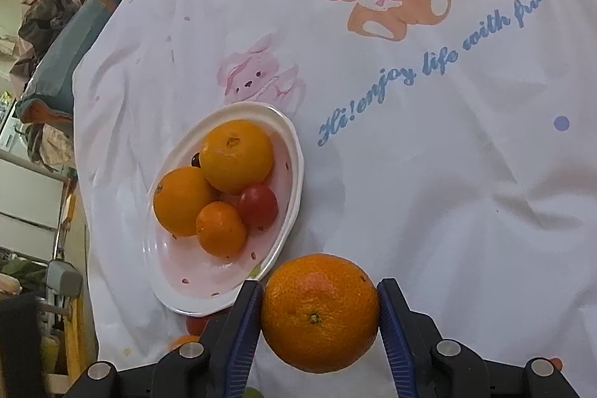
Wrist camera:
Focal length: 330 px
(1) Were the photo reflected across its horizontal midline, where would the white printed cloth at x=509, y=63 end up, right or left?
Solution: Right.
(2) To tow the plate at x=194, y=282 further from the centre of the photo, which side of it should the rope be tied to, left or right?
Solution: Left.
